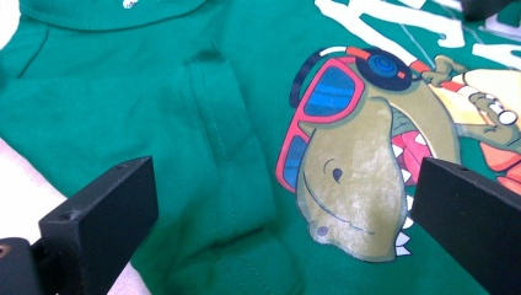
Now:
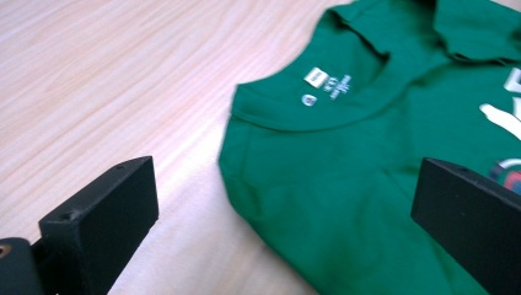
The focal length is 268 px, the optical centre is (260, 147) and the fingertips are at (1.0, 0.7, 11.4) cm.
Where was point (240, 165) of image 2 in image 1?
[23, 66]
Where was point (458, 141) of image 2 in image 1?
[281, 33]
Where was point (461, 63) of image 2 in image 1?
out of view
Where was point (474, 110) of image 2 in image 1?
[308, 3]
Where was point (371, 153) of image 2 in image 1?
[177, 47]
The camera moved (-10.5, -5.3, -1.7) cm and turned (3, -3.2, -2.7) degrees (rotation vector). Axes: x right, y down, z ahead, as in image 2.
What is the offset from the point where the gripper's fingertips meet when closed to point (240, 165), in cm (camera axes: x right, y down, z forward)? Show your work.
In image 1: (23, 66)
Lens distortion: small
Without the rotation = (23, 66) rotated by (-3, 3.2, 2.7) degrees = (55, 74)
Shift in x = 55 - 240 = -185 px
Pixels from centre = 55 - 260 = -205 px
Depth = (focal length × move right - pixels from centre × move ahead) / shift = (268 × (-10.5) - (-205) × (-1.7)) / (-185) = (-2814 - 348.5) / (-185) = -3162.5 / (-185) = 17.1 cm
Right of the camera = (x - centre x) × depth / focal length = (240 - 260) × 17.1 / 268 = -1.3 cm
Down from the camera = (y - centre y) × depth / focal length = (165 - 147) × 17.1 / 268 = 1.1 cm
Offset = (right, down, depth) - fingertips = (-1.3, 1.1, 17.1) - (1.0, 0.7, 11.4) = (-2.3, 0.4, 5.7) cm
Between the fingers? no
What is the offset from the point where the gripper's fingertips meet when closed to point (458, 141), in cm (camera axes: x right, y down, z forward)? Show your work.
In image 1: (281, 33)
Lens distortion: small
Without the rotation = (281, 33) rotated by (-3, 3.2, 2.7) degrees = (301, 50)
Shift in x = 301 - 458 = -157 px
Pixels from centre = 301 - 260 = 41 px
Depth = (focal length × move right - pixels from centre × move ahead) / shift = (268 × (-10.5) - 41 × (-1.7)) / (-157) = (-2814 - (-69.7)) / (-157) = -2744.3 / (-157) = 17.5 cm
Right of the camera ≈ 13.1 cm
Down from the camera ≈ -0.4 cm
Offset = (right, down, depth) - fingertips = (13.1, -0.4, 17.5) - (1.0, 0.7, 11.4) = (12.1, -1.1, 6.1) cm
Between the fingers? no
